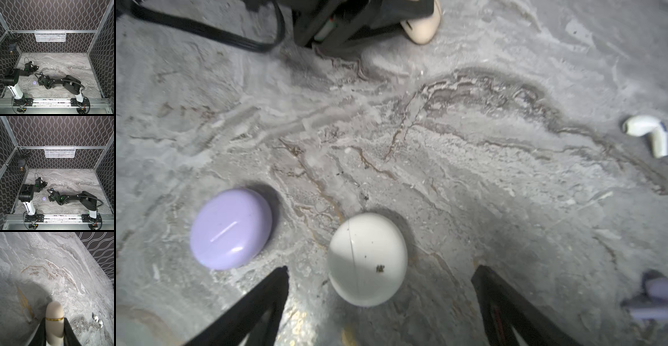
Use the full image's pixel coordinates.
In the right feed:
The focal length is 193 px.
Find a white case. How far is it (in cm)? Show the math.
Pixel: (366, 257)
Edge pixels: (327, 264), (407, 255)
Size in pixels = √((407 - 327)² + (264 - 255)²) = 81 px
Physical size ≈ 4.9 cm
Distance from the camera = focal length · physical size / size in pixels = 193 · 4.9 / 81 = 11.7 cm
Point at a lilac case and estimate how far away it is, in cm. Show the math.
Pixel: (231, 229)
Edge pixels: (206, 203), (256, 255)
Size in pixels = √((256 - 206)² + (255 - 203)²) = 72 px
Physical size ≈ 4.7 cm
Distance from the camera = focal length · physical size / size in pixels = 193 · 4.7 / 72 = 12.6 cm
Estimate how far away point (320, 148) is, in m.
0.161
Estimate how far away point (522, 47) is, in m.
0.187
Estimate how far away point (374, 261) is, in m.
0.111
